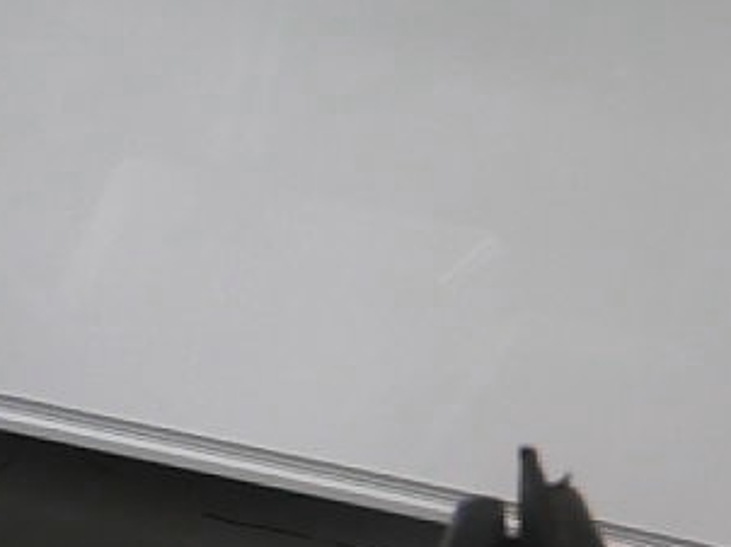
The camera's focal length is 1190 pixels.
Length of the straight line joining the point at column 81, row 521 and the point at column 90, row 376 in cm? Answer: Approx. 78.5 cm.
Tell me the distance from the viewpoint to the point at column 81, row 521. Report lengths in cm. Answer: Approx. 124.1 cm.
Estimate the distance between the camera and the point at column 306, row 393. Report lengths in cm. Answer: Approx. 48.0 cm.
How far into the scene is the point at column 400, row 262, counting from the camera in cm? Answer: Approx. 44.0 cm.
